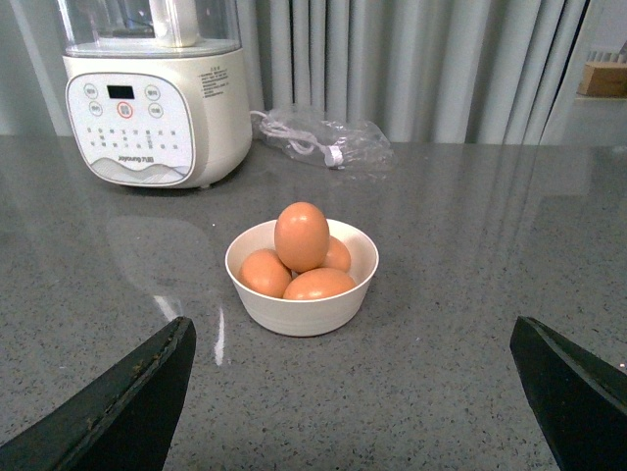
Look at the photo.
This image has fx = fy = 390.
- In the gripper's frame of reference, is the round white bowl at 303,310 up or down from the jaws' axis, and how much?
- 10.3 cm down
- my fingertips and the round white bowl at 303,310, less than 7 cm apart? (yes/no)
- no
